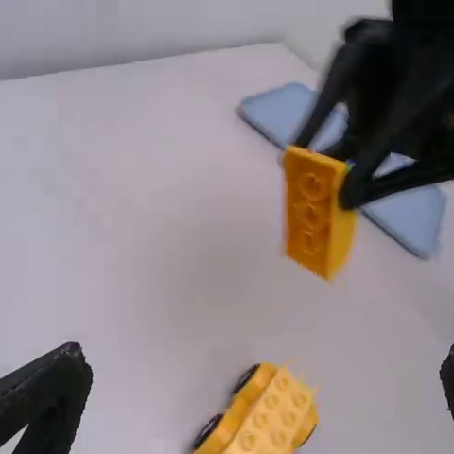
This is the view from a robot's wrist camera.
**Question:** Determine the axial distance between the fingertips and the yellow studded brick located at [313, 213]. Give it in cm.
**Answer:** 9.3 centimeters

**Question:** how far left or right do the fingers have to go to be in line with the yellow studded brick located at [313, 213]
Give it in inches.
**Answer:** 0.9 inches to the right

